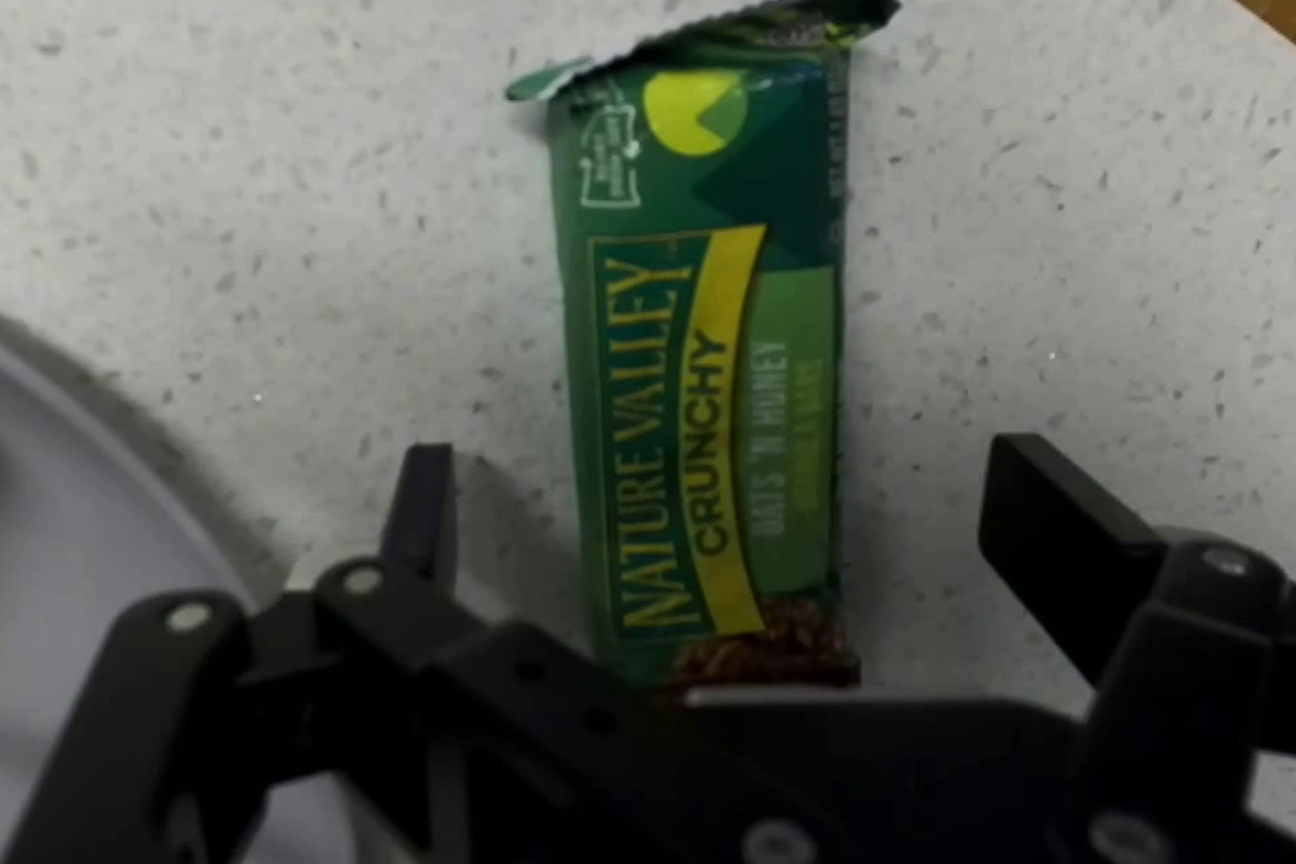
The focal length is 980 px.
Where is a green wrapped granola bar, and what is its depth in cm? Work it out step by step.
Position in the image: (700, 337)
Opposite edges: (661, 682), (703, 19)
Size in the image = sqrt((703 - 661)**2 + (682 - 19)**2) = 664 px
Real size ~ 10.2 cm
Distance = focal length * real size / size in the image = 980 * 10.2 / 664 = 15.1 cm
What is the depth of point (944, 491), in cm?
18.1
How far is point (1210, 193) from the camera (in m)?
0.168
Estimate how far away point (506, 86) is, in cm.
15.2
